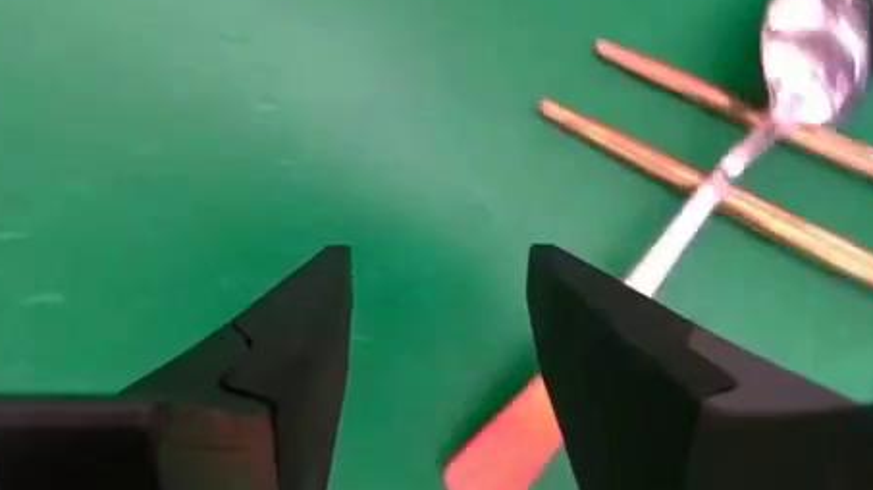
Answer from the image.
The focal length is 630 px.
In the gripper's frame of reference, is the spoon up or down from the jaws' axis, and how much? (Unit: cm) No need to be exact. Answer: up 3
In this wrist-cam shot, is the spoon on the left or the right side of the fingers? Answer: right
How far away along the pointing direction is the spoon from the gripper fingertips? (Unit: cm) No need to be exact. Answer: 6
